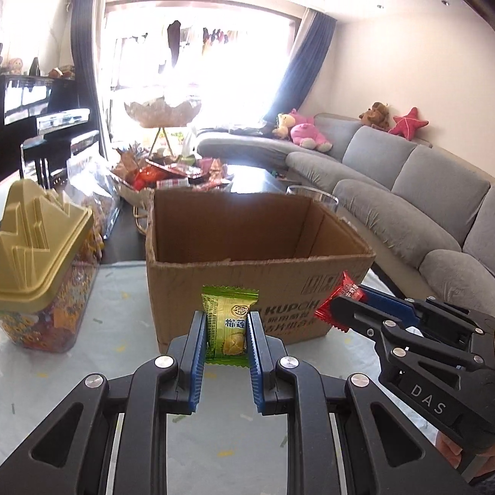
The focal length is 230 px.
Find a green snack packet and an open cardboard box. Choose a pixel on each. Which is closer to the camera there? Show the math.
Green snack packet: pixel (229, 324), depth ~ 11.6 cm
Open cardboard box: pixel (256, 236), depth ~ 33.9 cm
Depths: 11.6 < 33.9
Closer: green snack packet
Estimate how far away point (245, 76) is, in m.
2.66
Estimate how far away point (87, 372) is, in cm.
21.4
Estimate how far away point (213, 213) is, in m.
0.30
